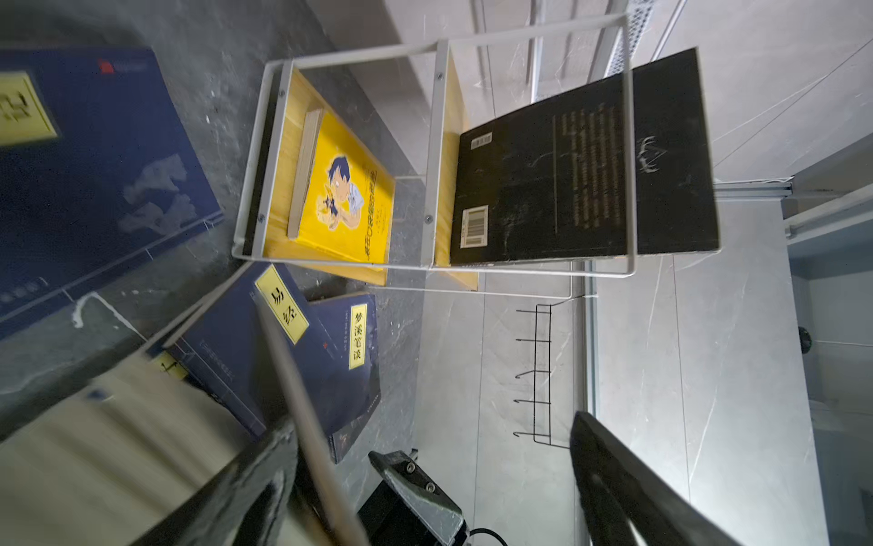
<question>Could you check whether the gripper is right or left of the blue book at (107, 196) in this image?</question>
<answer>right</answer>
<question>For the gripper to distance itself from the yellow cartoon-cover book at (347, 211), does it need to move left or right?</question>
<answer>right</answer>
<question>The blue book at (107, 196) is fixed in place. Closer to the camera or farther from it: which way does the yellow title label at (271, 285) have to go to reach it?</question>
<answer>closer</answer>
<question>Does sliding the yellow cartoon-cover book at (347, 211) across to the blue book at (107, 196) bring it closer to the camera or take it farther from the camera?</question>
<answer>closer</answer>
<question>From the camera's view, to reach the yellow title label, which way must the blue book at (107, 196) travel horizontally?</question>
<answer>right</answer>
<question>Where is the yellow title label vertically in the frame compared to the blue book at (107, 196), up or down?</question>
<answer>down</answer>
